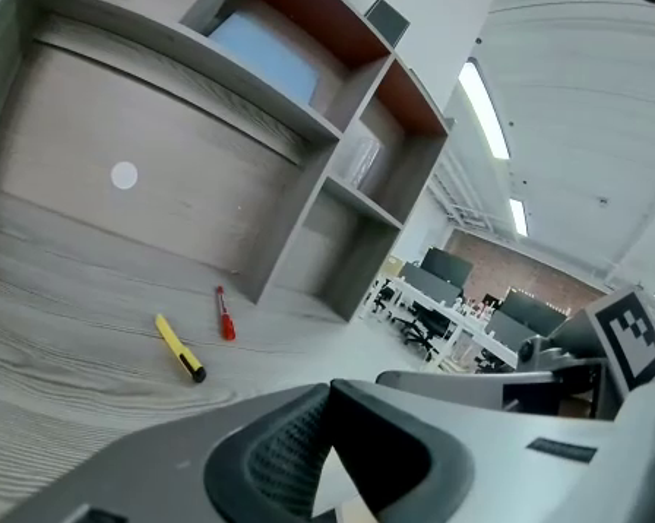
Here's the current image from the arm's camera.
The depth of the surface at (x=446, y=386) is 0.101 m.
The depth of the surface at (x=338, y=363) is 0.345 m.
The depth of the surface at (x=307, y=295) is 0.588 m.
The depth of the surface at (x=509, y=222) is 3.601 m.
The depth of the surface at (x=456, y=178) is 3.355 m.
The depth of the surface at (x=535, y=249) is 3.514 m.
